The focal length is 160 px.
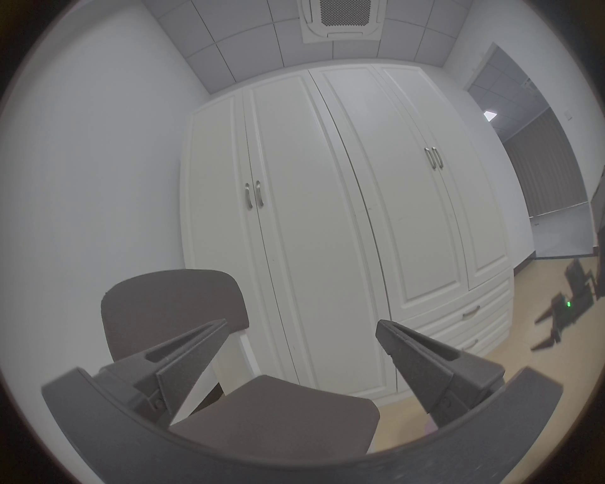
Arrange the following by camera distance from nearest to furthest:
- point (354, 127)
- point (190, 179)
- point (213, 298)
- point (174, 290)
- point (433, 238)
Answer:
1. point (174, 290)
2. point (213, 298)
3. point (433, 238)
4. point (354, 127)
5. point (190, 179)

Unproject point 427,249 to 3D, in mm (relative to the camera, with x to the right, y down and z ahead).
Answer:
(483, 26, 534)

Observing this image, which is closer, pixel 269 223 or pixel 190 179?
pixel 269 223

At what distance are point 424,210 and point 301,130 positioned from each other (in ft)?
2.01

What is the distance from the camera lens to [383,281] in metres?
0.54

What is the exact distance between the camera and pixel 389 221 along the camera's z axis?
1.835ft

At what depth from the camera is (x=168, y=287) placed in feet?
1.07

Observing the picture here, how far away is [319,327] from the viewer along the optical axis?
557 mm

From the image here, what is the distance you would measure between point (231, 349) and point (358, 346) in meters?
0.52

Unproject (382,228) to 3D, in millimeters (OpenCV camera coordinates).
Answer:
(291, -53, 560)

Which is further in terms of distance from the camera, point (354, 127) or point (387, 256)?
point (354, 127)

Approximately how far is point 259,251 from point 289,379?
1.777 feet

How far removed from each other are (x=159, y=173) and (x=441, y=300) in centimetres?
158.7

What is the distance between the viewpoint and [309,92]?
645 mm

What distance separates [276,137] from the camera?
63.7 cm

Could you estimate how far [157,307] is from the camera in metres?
0.28

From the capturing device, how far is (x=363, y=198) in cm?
57.6

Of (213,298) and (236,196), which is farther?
(236,196)

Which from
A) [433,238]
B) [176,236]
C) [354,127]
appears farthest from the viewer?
[176,236]

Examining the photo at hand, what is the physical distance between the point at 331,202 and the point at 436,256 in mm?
469

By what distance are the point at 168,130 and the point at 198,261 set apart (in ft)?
3.42

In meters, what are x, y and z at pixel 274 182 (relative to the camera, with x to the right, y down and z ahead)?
(-0.107, -0.236, 0.618)

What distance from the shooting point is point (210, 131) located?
0.69 meters
